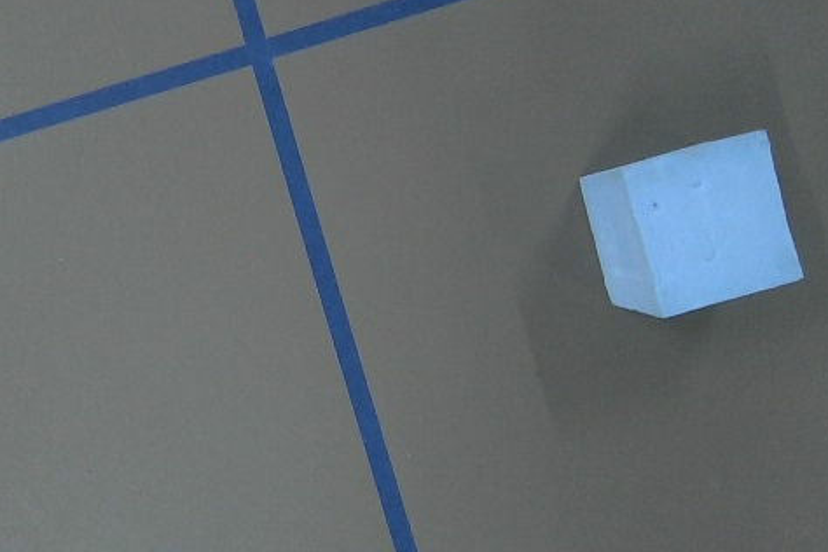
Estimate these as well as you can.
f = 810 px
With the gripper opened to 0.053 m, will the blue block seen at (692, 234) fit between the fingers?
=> no
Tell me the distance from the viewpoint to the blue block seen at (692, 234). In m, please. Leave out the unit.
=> 0.323
